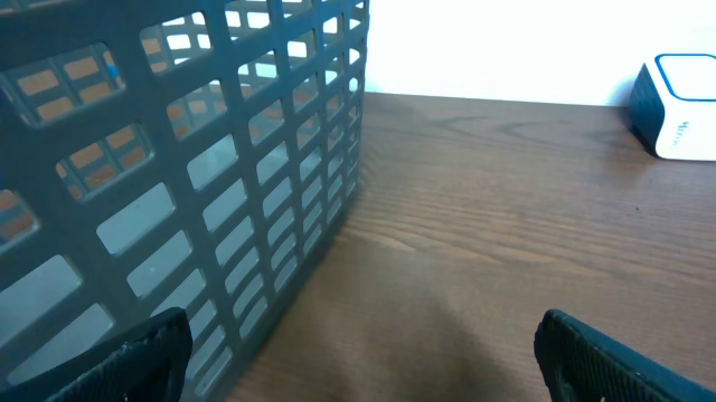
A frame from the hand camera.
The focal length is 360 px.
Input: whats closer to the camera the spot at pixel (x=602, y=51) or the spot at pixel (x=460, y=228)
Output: the spot at pixel (x=460, y=228)
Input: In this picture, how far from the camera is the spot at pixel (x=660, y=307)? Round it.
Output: roughly 0.27 m
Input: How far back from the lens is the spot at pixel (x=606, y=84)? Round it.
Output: roughly 0.52 m
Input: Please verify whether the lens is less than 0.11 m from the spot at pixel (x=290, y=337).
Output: nope
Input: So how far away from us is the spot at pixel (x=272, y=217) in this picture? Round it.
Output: roughly 0.20 m
